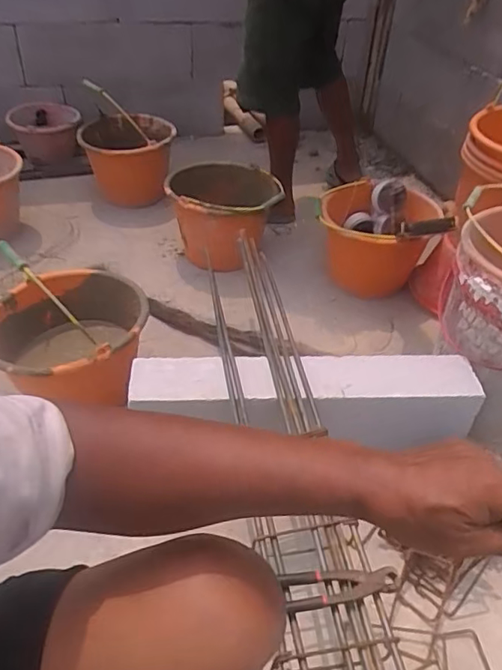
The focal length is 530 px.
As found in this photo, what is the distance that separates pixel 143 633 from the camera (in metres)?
0.372

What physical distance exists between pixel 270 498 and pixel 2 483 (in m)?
0.168

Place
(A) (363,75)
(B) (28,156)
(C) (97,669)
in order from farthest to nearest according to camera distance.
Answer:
(A) (363,75), (B) (28,156), (C) (97,669)

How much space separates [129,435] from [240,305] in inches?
46.96

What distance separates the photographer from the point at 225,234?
61.98 inches

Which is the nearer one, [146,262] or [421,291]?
[421,291]

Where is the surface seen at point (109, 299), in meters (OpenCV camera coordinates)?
(-0.332, -0.084, 1.249)

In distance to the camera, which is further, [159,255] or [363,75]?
[363,75]

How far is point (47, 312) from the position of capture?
4.061 feet

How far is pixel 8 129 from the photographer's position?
235.8 centimetres

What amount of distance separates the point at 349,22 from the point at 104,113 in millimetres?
1122

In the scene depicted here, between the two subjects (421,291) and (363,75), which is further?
(363,75)

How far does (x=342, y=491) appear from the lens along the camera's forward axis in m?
0.354

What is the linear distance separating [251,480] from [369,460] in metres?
0.081

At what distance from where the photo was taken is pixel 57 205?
7.224 feet

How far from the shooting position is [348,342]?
1.412m

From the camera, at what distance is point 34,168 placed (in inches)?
94.00

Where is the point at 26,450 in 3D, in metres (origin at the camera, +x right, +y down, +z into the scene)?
(-0.138, 0.071, 0.326)

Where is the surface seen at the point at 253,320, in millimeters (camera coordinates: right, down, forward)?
(8, -42, 1536)

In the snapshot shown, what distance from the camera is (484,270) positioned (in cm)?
96.3

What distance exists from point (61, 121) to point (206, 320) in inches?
56.43

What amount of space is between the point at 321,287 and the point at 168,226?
642mm

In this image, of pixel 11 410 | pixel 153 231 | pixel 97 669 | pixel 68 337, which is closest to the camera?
pixel 11 410
